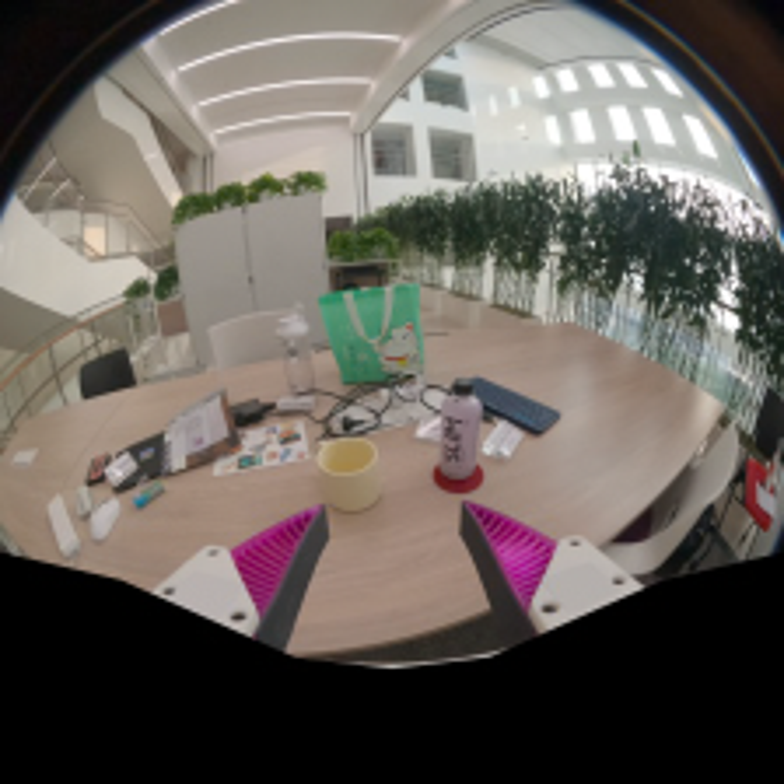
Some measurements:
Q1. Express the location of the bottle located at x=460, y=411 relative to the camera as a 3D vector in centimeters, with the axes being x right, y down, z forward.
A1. (10.0, 3.2, 45.5)

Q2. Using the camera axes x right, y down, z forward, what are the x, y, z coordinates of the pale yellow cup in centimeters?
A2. (-6.5, 11.7, 50.2)

